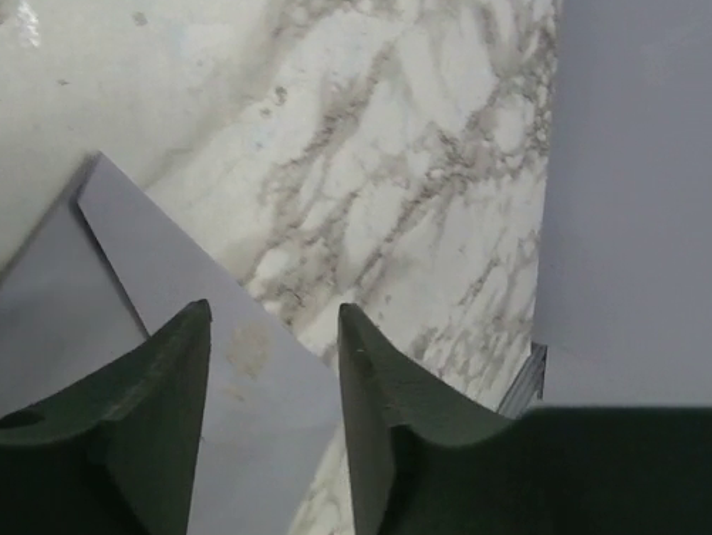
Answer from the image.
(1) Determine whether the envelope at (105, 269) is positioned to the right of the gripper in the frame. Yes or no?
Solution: No
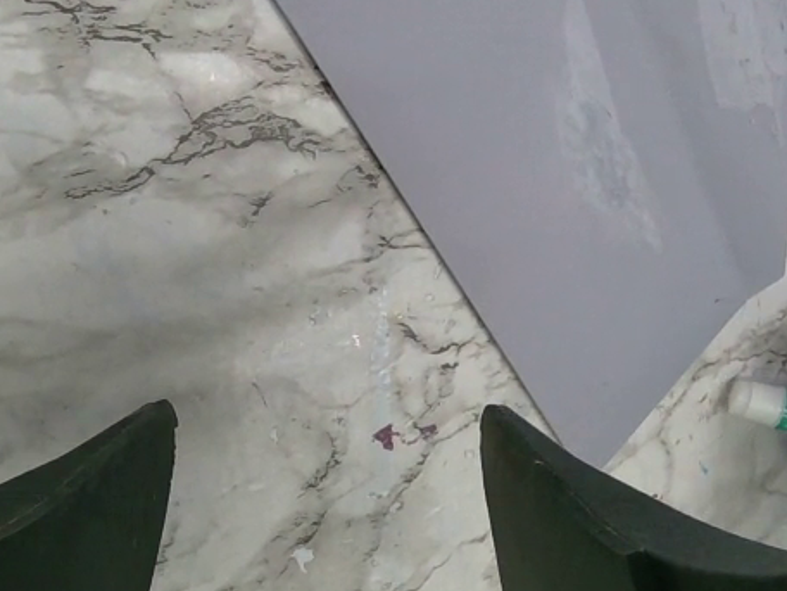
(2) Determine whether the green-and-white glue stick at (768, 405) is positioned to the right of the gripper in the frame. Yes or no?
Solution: Yes
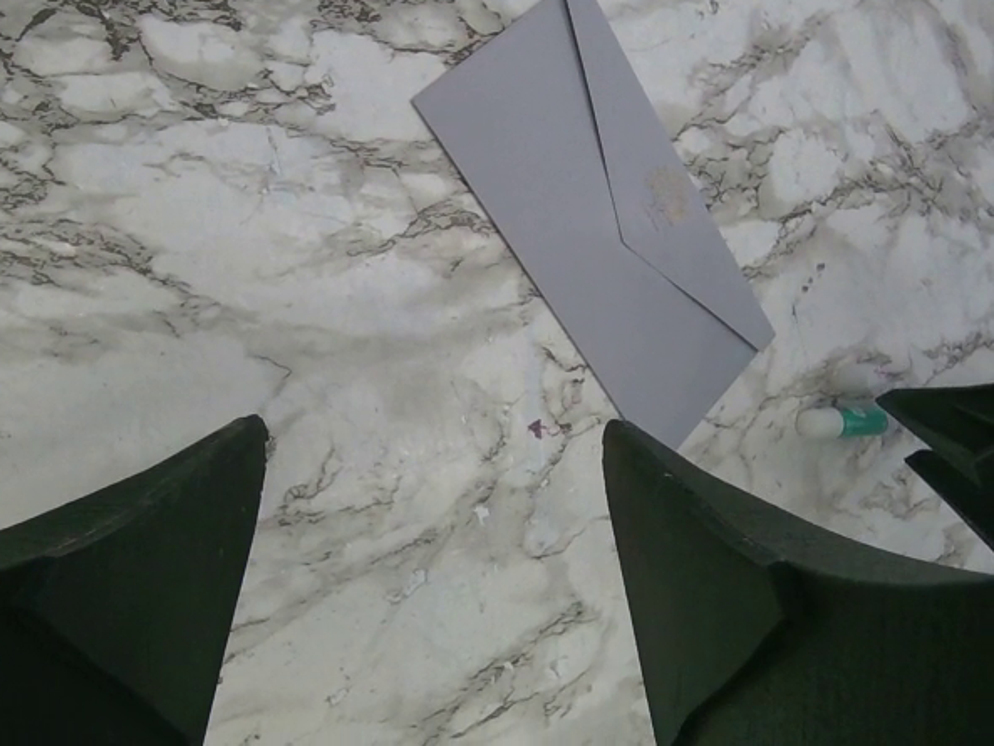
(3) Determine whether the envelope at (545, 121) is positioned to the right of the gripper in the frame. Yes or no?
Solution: Yes
